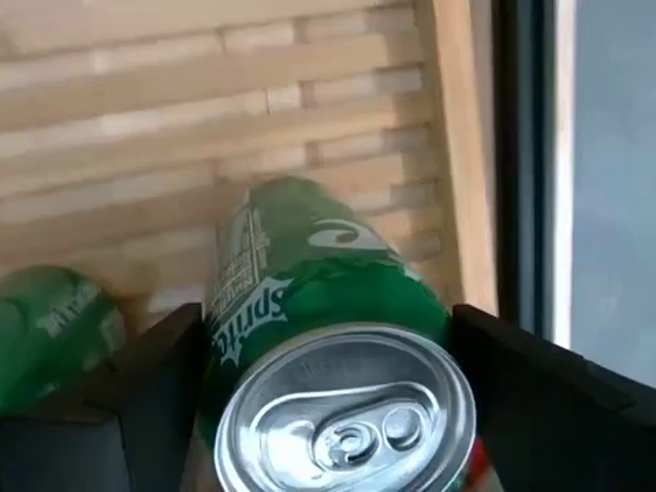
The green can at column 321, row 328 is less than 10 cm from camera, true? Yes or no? Yes.
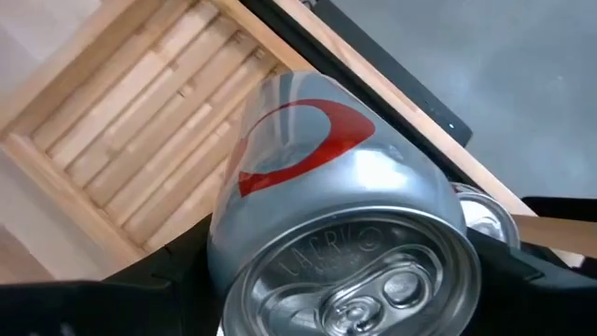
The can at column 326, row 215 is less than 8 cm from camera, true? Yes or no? Yes.
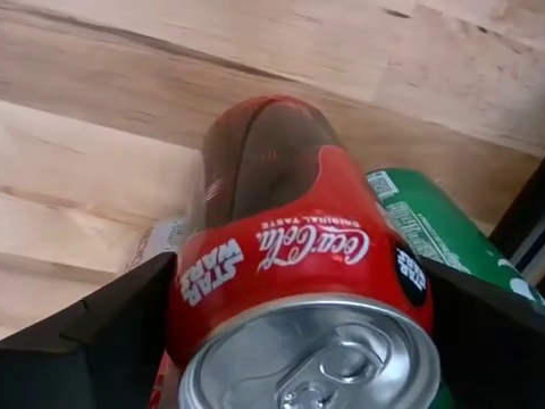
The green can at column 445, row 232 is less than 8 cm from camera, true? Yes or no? No.
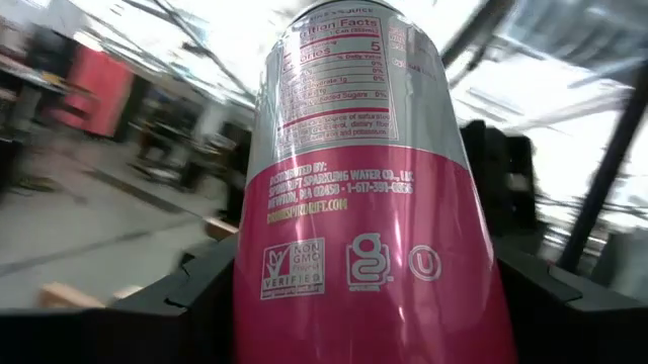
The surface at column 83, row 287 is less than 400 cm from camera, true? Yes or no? Yes.
